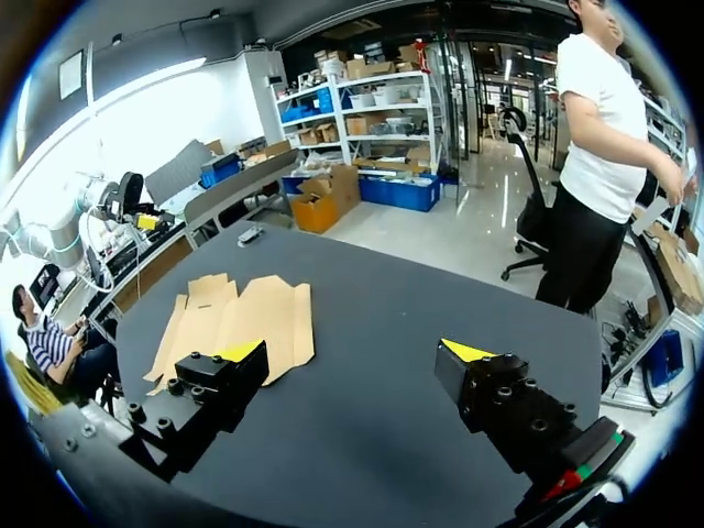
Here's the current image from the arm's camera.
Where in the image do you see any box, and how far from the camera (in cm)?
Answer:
<237, 319>, 44 centimeters
